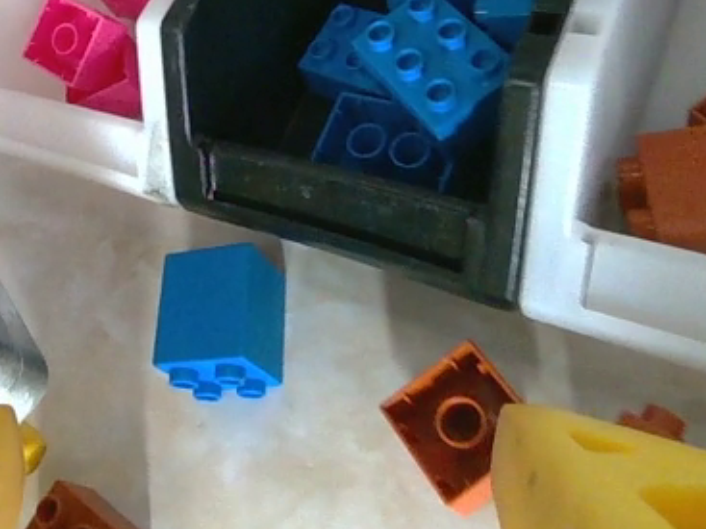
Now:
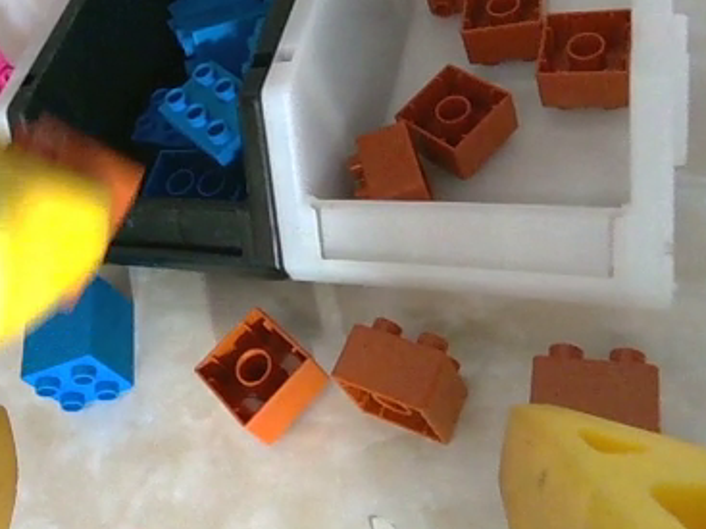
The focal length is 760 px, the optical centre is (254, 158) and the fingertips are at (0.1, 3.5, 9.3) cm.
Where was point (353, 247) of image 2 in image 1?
[627, 301]
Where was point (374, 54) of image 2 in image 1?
[661, 11]
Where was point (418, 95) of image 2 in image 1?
out of view
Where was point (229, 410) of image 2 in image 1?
[423, 469]
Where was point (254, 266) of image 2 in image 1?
[475, 290]
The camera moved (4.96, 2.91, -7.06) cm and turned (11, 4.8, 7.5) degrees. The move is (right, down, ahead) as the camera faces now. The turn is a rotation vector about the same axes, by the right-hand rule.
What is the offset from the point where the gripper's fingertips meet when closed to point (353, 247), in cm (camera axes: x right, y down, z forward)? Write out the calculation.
Match in image 1: (627, 301)
Lens distortion: small
Corrected for the turn = (627, 301) rotated by (-11, -4.8, -7.5) degrees = (592, 403)
Disparity in x = 592 - 353 = 239 px
Pixels from centre = 592 - 254 = 338 px
Depth = (focal length * move right - pixels from centre * move ahead) / disparity = (760 * 4.96 - 338 * (-7.06)) / 239 = (3769.6 - (-2386.28)) / 239 = 6155.88 / 239 = 25.8 cm
Right of the camera = (x - centre x) * depth / focal length = (353 - 254) * 25.8 / 760 = 3.4 cm
Down from the camera = (y - centre y) * depth / focal length = (247 - 158) * 25.8 / 760 = 3.0 cm
Offset = (right, down, depth) - fingertips = (3.4, 3.0, 25.8) - (0.1, 3.5, 9.3) = (3.3, -0.5, 16.5) cm
Between the fingers? no
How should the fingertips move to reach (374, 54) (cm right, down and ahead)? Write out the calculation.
Match in image 1: (661, 11)
Lens distortion: small
Corrected for the turn = (661, 11) rotated by (-11, -4.8, -7.5) degrees = (562, 117)
Disparity in x = 562 - 374 = 188 px
Pixels from centre = 562 - 254 = 308 px
Depth = (focal length * move right - pixels from centre * move ahead) / disparity = (760 * 4.96 - 308 * (-7.06)) / 188 = (3769.6 - (-2174.48)) / 188 = 5944.08 / 188 = 31.6 cm
Right of the camera = (x - centre x) * depth / focal length = (374 - 254) * 31.6 / 760 = 5.0 cm
Down from the camera = (y - centre y) * depth / focal length = (54 - 158) * 31.6 / 760 = -4.3 cm
Offset = (right, down, depth) - fingertips = (5.0, -4.3, 31.6) - (0.1, 3.5, 9.3) = (4.9, -7.8, 22.3) cm
Between the fingers? no
